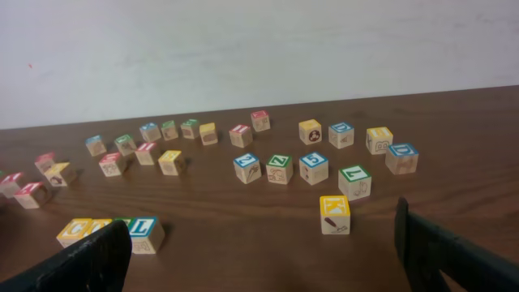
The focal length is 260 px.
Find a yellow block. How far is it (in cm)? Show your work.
Pixel: (334, 205)
Edge pixels: (320, 206), (348, 206)
Size in the image = 348 - 320 = 28 px
Actual size: about 2.9 cm
Distance = focal length * actual size / size in the image = 260 * 2.9 / 28 = 26.9 cm
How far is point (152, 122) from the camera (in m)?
0.66
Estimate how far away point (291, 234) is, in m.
0.30
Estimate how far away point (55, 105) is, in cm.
71.9
